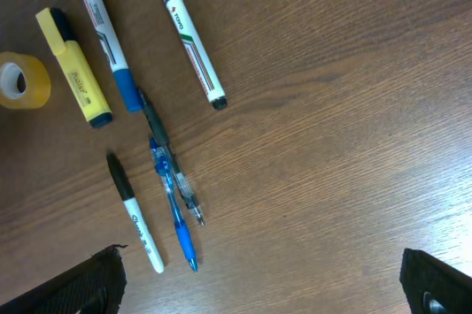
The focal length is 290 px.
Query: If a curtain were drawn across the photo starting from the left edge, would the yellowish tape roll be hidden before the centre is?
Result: yes
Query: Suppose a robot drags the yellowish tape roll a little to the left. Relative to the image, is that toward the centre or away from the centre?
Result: away from the centre
